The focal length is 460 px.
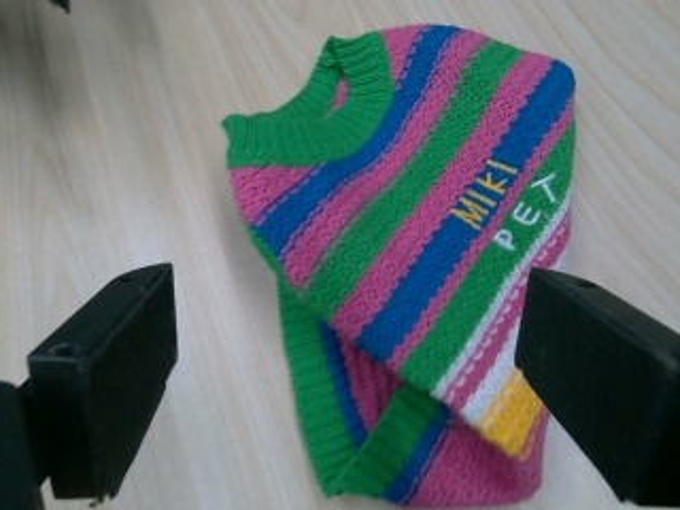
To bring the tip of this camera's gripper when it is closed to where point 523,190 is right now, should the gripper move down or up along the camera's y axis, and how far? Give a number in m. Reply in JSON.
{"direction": "up", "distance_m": 0.033}

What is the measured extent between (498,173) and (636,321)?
0.134 metres

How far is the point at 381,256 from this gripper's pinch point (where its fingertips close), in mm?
75

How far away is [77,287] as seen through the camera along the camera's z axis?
214mm

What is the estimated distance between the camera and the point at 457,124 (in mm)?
215

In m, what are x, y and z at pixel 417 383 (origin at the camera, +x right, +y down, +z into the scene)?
(0.026, 0.044, 0.161)

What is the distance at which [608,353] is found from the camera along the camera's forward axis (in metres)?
0.077

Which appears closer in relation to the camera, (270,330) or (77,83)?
(270,330)

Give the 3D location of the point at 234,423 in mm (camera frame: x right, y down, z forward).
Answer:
(-44, 70, 188)

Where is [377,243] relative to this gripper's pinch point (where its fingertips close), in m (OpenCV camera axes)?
(0.015, -0.011, 0.074)

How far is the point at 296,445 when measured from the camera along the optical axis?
7.24 inches

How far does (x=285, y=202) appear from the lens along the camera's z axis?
0.179m

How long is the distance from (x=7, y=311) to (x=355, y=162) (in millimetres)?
183

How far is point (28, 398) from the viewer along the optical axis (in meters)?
0.061

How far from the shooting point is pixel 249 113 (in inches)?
9.69

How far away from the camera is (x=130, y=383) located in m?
0.074

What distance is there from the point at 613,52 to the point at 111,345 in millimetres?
275

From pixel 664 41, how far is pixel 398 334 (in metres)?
0.210

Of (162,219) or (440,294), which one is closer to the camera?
(440,294)

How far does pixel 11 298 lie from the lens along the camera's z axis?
21.4 centimetres

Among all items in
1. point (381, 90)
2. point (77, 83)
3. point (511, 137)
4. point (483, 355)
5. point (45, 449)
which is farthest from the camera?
point (77, 83)

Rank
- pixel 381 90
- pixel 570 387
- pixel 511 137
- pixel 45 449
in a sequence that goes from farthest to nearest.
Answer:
pixel 381 90 > pixel 511 137 > pixel 570 387 > pixel 45 449

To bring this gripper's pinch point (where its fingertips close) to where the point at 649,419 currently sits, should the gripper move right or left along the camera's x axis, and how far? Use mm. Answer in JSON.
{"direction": "right", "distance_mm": 44}

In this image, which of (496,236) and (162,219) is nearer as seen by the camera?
(496,236)

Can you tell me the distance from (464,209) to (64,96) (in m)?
0.236

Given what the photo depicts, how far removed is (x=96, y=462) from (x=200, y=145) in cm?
20.2

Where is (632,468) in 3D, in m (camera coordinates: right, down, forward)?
(0.043, 0.032, 0.072)
